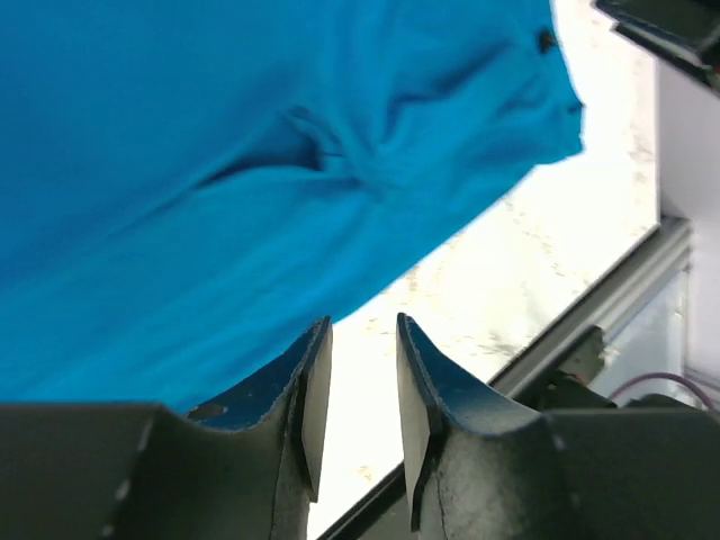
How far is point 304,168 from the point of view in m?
0.251

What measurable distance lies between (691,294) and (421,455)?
2.296ft

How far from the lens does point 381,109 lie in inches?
10.24

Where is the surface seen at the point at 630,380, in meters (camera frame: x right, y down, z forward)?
(0.355, 0.146, 0.587)

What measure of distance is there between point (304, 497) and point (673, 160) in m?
0.606

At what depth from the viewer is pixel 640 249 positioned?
51.9 cm

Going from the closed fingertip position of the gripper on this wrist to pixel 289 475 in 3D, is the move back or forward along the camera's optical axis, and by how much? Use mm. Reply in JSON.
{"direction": "back", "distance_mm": 78}

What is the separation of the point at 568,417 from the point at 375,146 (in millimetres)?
247

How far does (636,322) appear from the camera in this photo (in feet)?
1.797

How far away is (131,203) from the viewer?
0.702ft

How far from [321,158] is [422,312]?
153mm

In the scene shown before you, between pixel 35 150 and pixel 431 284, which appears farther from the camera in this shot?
pixel 431 284

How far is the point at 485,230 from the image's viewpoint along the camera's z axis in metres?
0.362

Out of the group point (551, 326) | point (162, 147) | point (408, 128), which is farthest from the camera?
point (551, 326)

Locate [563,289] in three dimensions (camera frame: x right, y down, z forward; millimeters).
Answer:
(201, 18, 449)

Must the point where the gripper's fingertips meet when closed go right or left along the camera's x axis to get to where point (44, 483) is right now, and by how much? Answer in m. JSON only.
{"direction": "left", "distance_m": 0.021}

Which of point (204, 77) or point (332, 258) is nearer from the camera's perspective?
point (204, 77)

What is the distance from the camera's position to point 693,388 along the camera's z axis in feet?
2.231

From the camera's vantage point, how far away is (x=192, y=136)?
219mm

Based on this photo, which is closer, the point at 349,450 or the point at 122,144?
the point at 122,144

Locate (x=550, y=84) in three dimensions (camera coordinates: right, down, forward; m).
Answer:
(0.143, -0.145, 0.339)

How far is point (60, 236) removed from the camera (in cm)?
20.2

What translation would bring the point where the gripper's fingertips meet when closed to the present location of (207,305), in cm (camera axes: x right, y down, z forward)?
(-8.8, 0.0, 10.0)

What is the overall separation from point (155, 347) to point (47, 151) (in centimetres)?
10.9

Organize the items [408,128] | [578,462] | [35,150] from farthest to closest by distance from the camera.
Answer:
[408,128], [35,150], [578,462]

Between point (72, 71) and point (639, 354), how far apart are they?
25.81 inches

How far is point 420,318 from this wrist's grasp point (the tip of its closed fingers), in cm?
20.6
